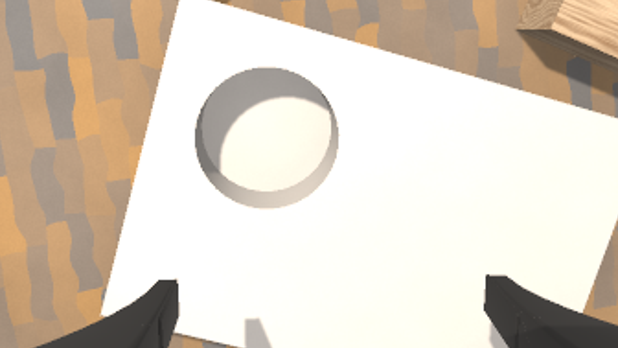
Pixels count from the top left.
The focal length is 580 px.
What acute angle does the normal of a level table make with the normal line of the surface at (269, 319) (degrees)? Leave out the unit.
0

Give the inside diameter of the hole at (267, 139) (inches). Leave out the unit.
2

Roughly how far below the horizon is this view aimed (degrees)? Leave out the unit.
76

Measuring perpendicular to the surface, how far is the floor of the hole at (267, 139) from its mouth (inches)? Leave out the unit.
1

